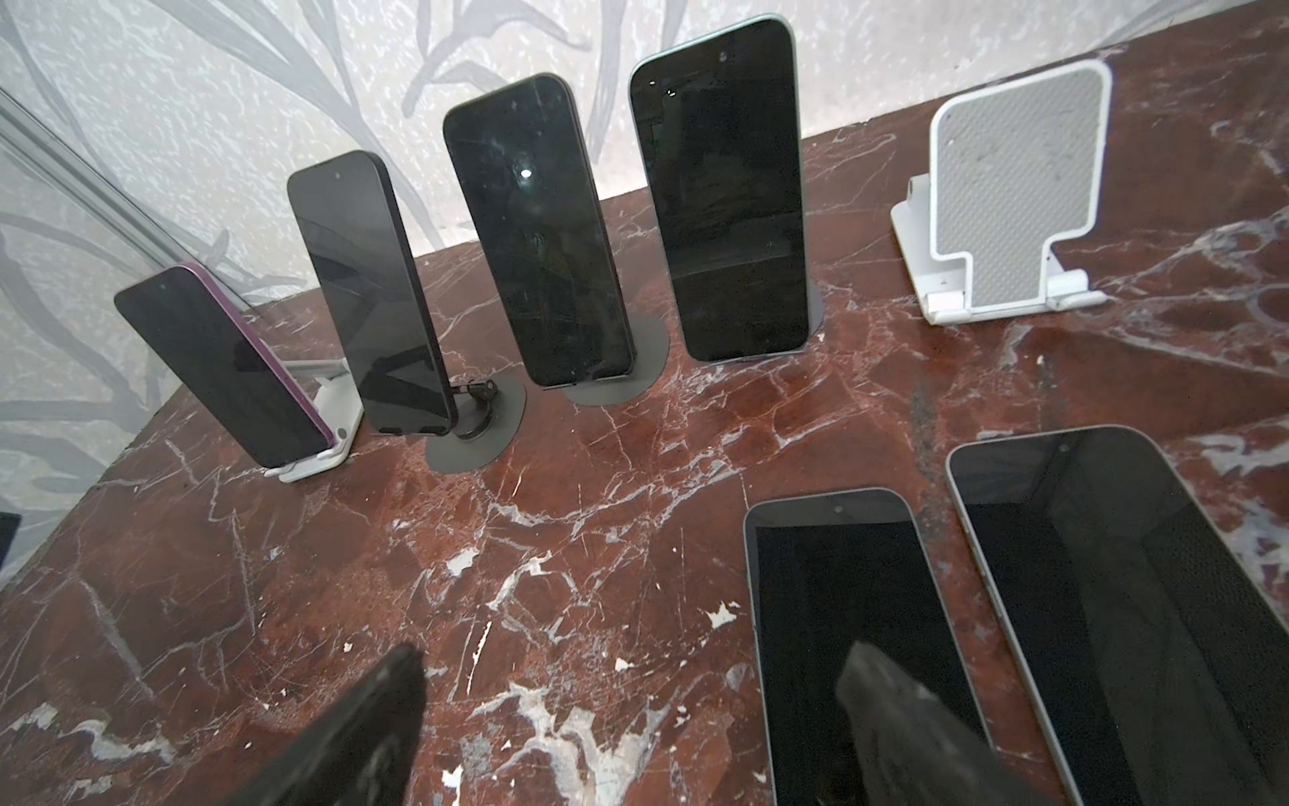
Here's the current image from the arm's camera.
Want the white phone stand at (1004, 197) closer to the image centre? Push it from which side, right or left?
Right.
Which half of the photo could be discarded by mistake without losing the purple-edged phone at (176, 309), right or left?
Right.
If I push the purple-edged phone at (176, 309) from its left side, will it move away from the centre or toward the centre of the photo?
Toward the centre.
